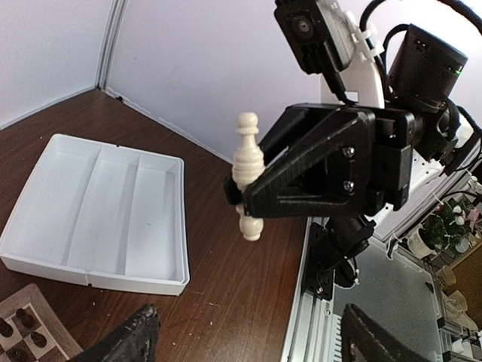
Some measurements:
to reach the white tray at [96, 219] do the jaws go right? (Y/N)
N.
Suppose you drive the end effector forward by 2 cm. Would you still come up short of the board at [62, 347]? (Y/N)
Y.
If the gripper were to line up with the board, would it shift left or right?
Left.
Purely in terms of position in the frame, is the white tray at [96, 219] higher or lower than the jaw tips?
Higher.
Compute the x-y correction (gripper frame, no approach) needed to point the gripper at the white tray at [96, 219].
Left: 24.8 cm; down: 10.5 cm.
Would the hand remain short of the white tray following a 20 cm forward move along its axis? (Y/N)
Y.
